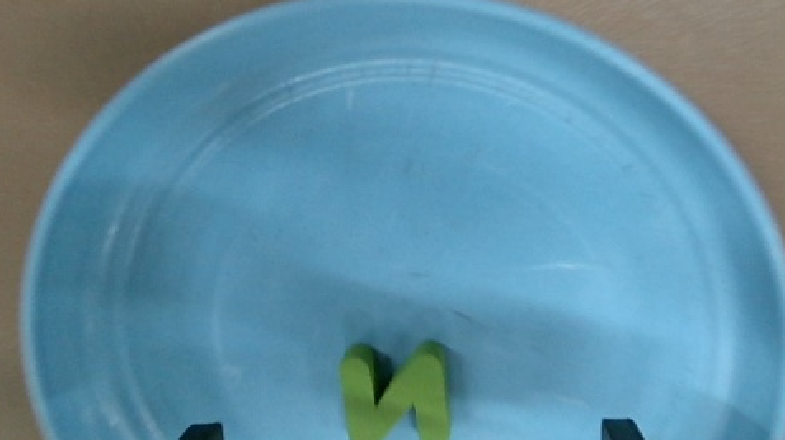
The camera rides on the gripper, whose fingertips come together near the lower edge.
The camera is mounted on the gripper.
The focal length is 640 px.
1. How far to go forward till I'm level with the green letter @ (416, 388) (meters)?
0.013 m.
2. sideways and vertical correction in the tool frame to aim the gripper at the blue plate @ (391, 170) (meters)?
Left: 0.006 m; up: 0.067 m.
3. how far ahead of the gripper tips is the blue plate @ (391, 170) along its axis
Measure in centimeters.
1.1 cm.
